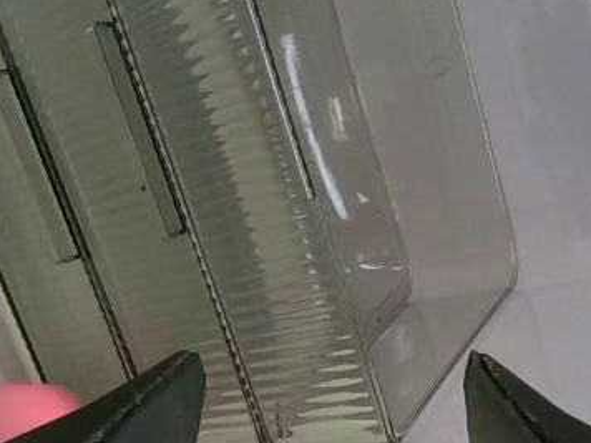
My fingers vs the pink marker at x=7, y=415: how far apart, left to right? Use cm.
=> 12.0 left
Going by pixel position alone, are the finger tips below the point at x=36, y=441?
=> no
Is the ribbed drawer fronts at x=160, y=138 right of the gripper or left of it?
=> left
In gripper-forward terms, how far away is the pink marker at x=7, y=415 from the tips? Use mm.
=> 30
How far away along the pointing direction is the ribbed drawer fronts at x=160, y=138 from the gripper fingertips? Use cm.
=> 8.9
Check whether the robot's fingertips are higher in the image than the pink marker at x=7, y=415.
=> yes
